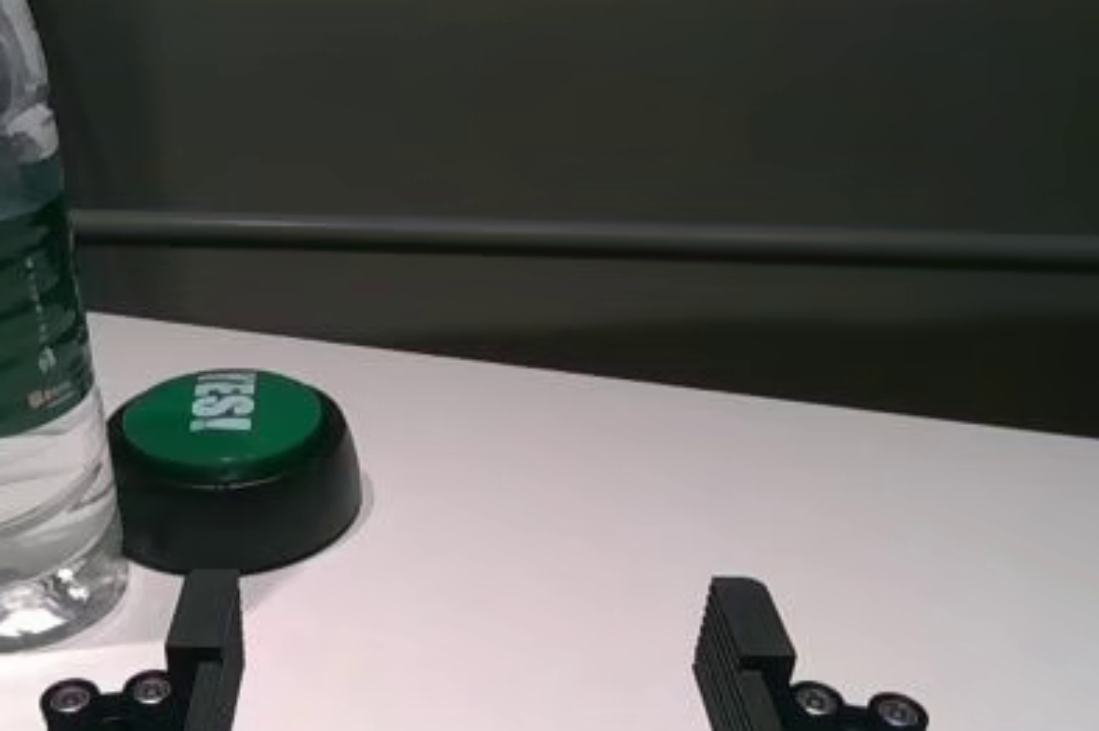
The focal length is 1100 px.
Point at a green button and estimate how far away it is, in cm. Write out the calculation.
Pixel: (221, 422)
Endpoints: (124, 426), (319, 426)
Span in pixels = 319 − 124 = 195 px
Actual span ≈ 6.3 cm
Depth = focal length × actual span / span in pixels = 1100 × 6.3 / 195 = 35.5 cm
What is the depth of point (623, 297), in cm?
97.1
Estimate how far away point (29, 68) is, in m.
0.252
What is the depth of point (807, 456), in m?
0.406
